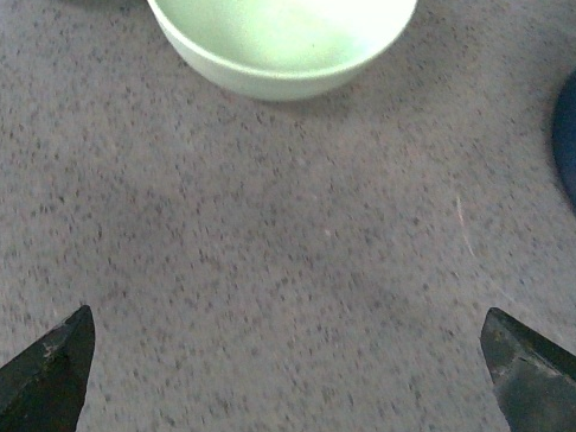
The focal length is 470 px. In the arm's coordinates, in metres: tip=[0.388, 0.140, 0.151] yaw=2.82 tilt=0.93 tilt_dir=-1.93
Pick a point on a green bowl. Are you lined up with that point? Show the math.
Green bowl: pixel (277, 11)
Going straight down, the gripper lands at: (242, 370)
Error right in the picture: about 0.018 m
Error up in the picture: about 0.201 m
Picture right, in the arm's axes = (cos(yaw), sin(yaw)) = (cos(2.82), sin(2.82)) = (-0.949, 0.316)
Picture up, in the arm's axes = (-sin(yaw), cos(yaw)) = (-0.316, -0.949)
Move = error right * picture right + error up * picture up = 0.018 * (-0.949, 0.316) + 0.201 * (-0.316, -0.949) = (-0.081, -0.185) m
Goal = tip + move = (0.388, 0.140) + (-0.081, -0.185) = (0.307, -0.045) m
Distance to move = sqrt((-0.081)^2 + (-0.185)^2) = 0.202 m
Lined up (within 0.02 m)? 0.202 >= 0.02, so no
